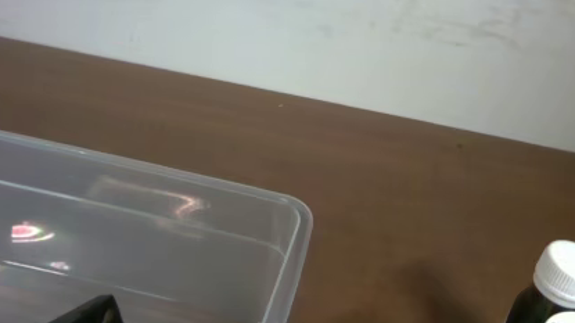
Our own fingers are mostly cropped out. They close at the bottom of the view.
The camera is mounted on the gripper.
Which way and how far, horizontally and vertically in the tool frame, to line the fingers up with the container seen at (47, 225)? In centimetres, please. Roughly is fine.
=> To line the gripper up with the container seen at (47, 225) in its own frame, it should move 19 centimetres to the left and 9 centimetres down.
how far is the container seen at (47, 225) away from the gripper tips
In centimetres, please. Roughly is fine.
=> The Euclidean distance from the gripper fingertips to the container seen at (47, 225) is 26 centimetres.
